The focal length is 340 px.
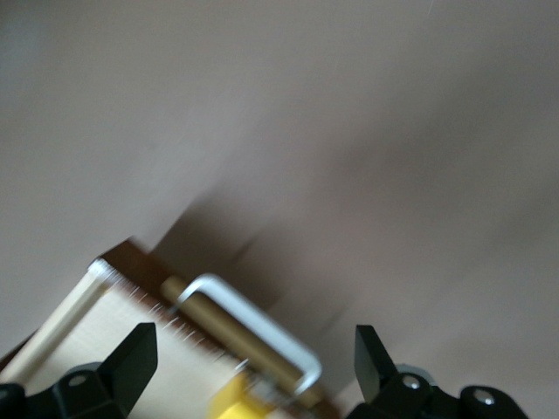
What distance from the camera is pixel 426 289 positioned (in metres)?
0.477

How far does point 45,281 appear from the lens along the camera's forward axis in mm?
491

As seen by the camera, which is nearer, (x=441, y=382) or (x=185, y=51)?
(x=185, y=51)

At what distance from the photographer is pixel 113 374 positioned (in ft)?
0.370

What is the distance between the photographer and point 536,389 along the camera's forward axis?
51.1cm

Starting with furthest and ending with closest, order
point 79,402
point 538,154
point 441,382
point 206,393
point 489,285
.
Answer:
point 441,382
point 489,285
point 538,154
point 206,393
point 79,402

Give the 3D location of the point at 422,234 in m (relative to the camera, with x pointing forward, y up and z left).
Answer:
(0.459, -0.032, -0.192)

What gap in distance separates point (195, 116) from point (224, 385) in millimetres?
329

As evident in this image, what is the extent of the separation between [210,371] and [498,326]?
411mm

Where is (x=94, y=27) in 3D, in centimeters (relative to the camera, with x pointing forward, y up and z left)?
(41.1, 22.6, 23.0)

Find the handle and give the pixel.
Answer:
(256,319)

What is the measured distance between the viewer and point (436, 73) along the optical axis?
41.2cm

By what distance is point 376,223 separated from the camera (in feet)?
1.499

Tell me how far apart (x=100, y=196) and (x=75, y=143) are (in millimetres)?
76

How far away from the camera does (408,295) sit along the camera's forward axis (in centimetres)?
48.0

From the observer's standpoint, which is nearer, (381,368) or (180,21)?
(381,368)

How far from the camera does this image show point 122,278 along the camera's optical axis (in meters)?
0.296

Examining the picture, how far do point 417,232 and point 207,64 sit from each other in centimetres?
35.0
